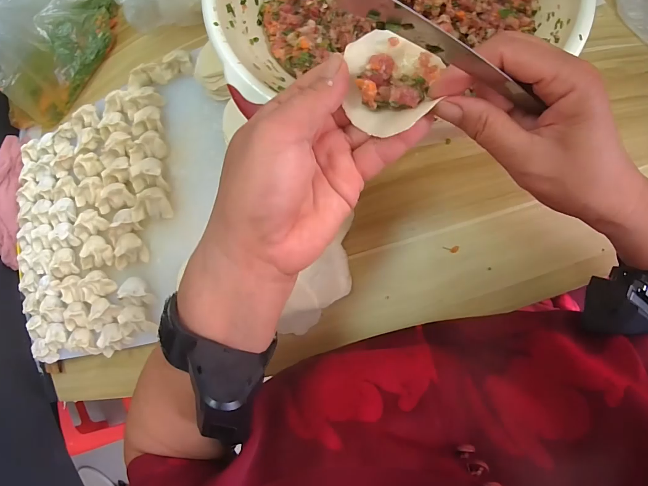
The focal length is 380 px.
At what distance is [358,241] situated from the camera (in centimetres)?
34.2

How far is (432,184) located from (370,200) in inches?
2.28

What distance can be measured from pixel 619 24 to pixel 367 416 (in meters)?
0.470

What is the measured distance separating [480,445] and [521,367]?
0.055m

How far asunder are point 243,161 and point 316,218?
5.1 cm

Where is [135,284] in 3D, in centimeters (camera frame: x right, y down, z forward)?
(-19.4, 4.3, 35.3)

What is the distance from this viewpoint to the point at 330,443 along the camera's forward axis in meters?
0.198

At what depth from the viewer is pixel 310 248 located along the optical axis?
0.204 metres

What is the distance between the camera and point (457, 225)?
32.4cm

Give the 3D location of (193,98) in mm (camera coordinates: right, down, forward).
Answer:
(-150, -154, 382)

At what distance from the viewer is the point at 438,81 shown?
18.0 centimetres

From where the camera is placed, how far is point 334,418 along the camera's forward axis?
0.215m

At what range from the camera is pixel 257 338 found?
0.216m

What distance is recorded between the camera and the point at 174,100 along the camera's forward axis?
0.387 m

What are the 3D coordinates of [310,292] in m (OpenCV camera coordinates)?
(-0.012, 0.043, 0.333)

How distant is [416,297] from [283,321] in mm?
125

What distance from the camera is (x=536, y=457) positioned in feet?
0.522
